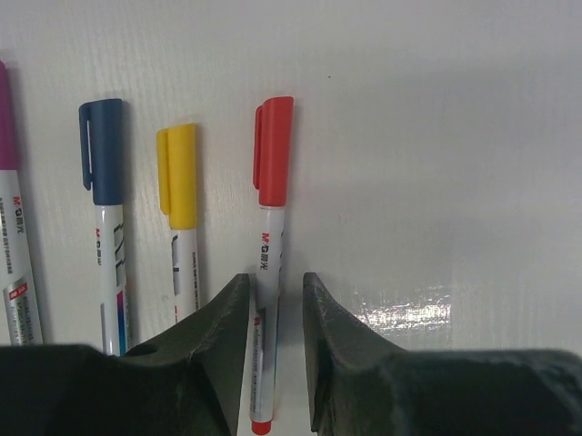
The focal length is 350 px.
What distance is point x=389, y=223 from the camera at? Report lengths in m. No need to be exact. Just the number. 0.15
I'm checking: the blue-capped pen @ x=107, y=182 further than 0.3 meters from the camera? nope
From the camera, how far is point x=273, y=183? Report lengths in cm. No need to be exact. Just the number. 14
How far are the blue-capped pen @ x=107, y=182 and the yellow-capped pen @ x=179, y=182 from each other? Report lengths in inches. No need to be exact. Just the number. 1
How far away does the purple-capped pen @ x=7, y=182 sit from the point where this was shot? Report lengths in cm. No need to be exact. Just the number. 14
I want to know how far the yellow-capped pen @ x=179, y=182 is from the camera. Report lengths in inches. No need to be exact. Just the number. 5
